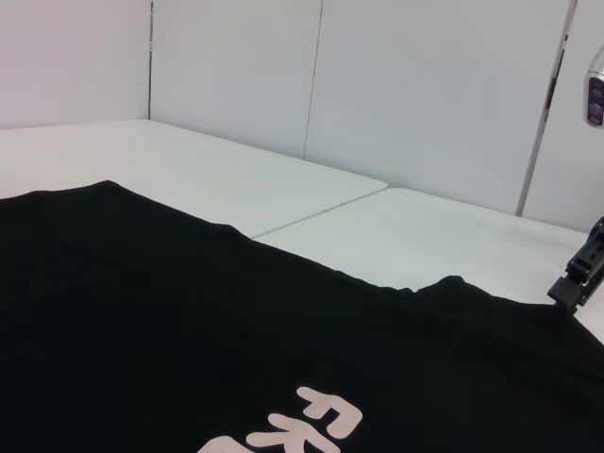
Q1. Of the two, point (317, 233) and point (422, 437), which is closest to the camera?
A1. point (422, 437)

Q2. Which one is closer up, point (521, 115) or point (66, 74)?
A2. point (521, 115)

Q3. Point (338, 351) and point (221, 293): which of them is farther from the lens?
A3. point (221, 293)

Q4. Tell me how far it is between point (317, 233) and point (521, 115). Report lengths in cm. A rough figure will do. Digits only.
A4. 38

Q5. In this picture, how far from the camera is point (324, 338) (cm)? A rough figure will do. Digits only.
A5. 45

Q6. What's the straight distance from point (338, 351) over to point (66, 74) (cm)? A rough figure will do. Digits only.
A6. 84

